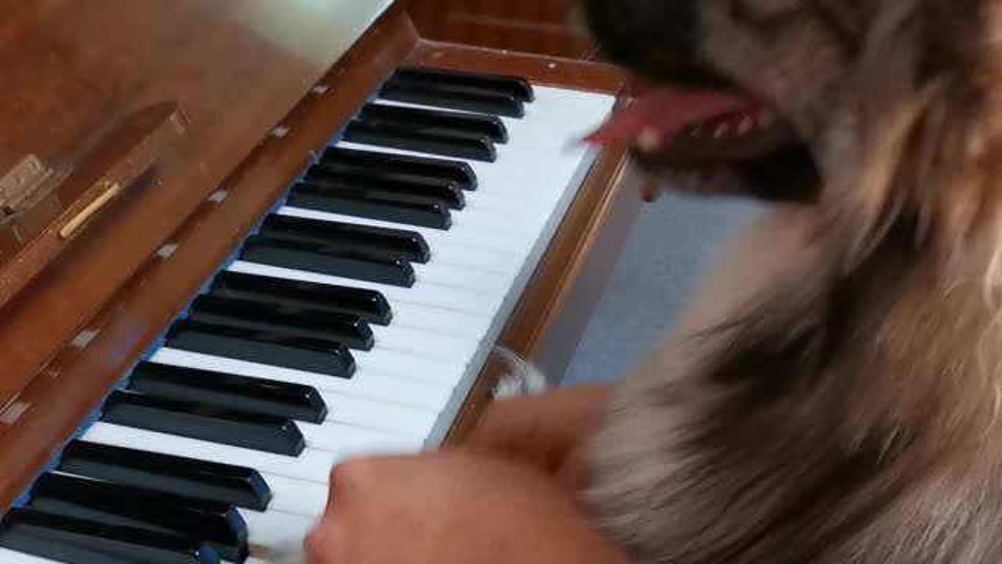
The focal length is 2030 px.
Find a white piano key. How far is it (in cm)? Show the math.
Position in the image: (323, 383)
Edge pixels: (151, 357), (448, 395)
Size in the image = √((448 − 151)² + (395 − 357)²) = 299 px
Physical size ≈ 13.4 cm
Distance from the camera = focal length × physical size / size in the image = 2030 × 13.4 / 299 = 91.0 cm
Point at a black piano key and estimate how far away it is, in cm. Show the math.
Position in the image: (168, 473)
Edge pixels: (63, 455), (270, 492)
Size in the image = √((270 − 63)² + (492 − 455)²) = 210 px
Physical size ≈ 8.8 cm
Distance from the camera = focal length × physical size / size in the image = 2030 × 8.8 / 210 = 85.1 cm
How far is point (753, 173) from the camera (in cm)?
68.5
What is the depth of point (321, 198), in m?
1.017
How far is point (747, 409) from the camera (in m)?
0.688
